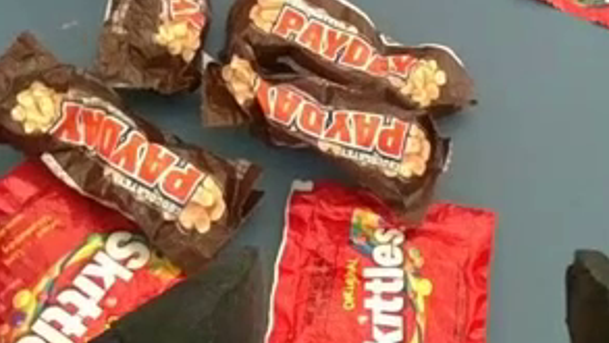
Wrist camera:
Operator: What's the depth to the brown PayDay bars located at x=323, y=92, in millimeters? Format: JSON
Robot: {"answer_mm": 232}
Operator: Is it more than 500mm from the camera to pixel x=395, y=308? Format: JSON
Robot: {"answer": false}
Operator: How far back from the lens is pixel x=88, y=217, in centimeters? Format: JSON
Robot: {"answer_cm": 21.7}
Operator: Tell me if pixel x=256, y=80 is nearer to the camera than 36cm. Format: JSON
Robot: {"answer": true}
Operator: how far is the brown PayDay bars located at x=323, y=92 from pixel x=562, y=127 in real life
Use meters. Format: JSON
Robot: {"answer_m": 0.109}
